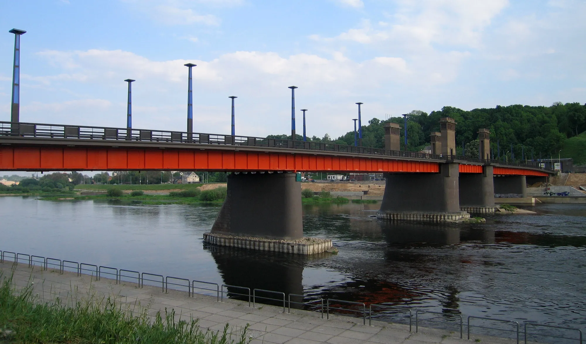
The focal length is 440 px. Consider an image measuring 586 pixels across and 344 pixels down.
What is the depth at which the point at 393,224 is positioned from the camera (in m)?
63.1

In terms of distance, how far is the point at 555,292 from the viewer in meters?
25.8

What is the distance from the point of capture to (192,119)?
3656cm

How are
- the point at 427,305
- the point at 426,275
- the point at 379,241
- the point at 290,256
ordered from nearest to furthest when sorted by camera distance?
1. the point at 427,305
2. the point at 426,275
3. the point at 290,256
4. the point at 379,241

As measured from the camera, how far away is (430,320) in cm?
2069

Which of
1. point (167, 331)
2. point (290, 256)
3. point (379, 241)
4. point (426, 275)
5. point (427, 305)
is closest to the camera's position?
point (167, 331)

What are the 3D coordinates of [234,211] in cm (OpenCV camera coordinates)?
(-577, 389, 4322)

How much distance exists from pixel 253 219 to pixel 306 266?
975 cm

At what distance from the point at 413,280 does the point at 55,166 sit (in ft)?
79.1

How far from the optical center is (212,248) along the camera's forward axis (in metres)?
42.3

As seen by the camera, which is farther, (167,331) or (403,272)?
(403,272)

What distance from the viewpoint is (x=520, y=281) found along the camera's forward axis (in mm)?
28484

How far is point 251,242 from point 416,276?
54.6 ft

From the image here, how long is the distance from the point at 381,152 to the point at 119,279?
135 ft

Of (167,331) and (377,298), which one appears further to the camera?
(377,298)

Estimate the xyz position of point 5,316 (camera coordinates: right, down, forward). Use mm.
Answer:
(-7670, 3853, 11664)

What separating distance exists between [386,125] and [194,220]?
33.5 metres

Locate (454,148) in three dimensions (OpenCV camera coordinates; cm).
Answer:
(2658, -383, 7200)

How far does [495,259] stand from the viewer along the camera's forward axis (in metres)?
36.2

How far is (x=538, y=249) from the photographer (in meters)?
40.1

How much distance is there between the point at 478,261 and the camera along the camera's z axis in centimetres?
3547

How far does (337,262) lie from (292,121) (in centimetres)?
1967

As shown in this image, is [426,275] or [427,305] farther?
[426,275]
